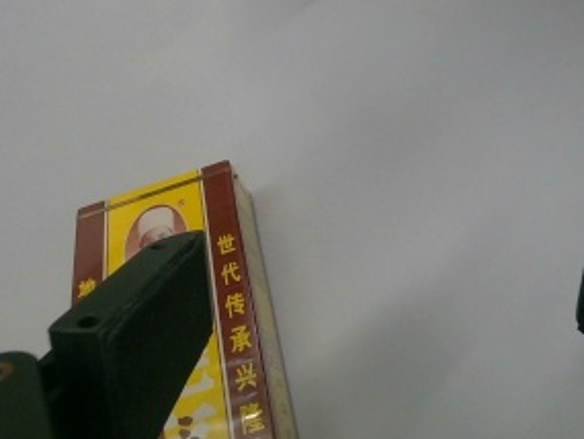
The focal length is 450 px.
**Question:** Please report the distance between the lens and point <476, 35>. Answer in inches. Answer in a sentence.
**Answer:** The range from the camera to point <476, 35> is 7.8 in.

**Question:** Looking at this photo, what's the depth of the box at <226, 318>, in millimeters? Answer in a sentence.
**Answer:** The box at <226, 318> is at a depth of 135 mm.

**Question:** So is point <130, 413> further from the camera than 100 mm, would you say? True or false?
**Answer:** false

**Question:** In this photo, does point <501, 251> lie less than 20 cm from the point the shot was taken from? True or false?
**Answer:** true

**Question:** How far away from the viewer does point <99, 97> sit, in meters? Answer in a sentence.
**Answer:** The z-distance from the camera to point <99, 97> is 0.244 m.

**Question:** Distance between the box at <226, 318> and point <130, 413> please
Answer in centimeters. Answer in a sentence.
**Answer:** The distance from the box at <226, 318> to point <130, 413> is 6.7 cm.

